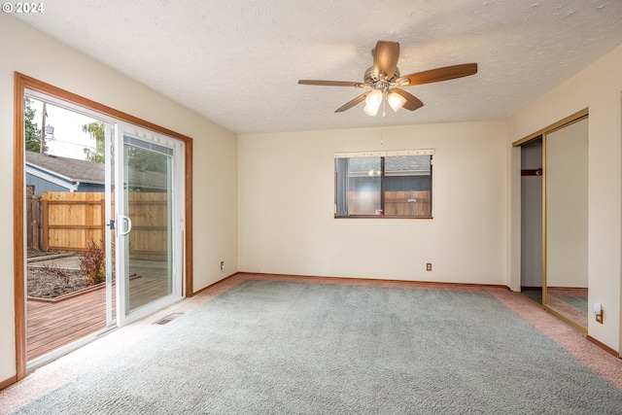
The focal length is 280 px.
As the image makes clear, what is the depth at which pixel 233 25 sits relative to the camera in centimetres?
196

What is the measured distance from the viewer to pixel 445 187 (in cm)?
431

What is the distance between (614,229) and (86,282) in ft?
20.1

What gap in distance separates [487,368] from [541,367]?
41 centimetres

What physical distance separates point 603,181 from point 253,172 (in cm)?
434

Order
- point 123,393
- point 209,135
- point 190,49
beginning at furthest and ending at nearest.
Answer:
point 209,135, point 190,49, point 123,393

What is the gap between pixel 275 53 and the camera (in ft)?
7.66

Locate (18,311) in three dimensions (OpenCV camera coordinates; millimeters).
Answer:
(-1945, 693, 1893)

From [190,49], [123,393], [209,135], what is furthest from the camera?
[209,135]

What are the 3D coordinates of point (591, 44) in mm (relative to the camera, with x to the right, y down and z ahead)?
(2139, -1246, 2168)

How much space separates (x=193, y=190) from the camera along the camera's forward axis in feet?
12.5

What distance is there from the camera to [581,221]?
2.80 metres

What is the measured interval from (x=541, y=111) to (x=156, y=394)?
448cm

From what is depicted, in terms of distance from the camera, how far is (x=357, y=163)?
4676mm

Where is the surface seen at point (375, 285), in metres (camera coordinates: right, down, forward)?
(0.97, 1.17, 4.28)

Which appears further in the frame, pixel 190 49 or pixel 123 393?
pixel 190 49

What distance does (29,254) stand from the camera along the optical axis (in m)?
5.20

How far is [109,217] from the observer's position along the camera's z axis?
9.04 feet

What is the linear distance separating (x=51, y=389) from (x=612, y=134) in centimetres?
442

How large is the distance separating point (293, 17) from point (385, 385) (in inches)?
97.4

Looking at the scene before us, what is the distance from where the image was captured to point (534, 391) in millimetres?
1785

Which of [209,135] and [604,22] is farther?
[209,135]
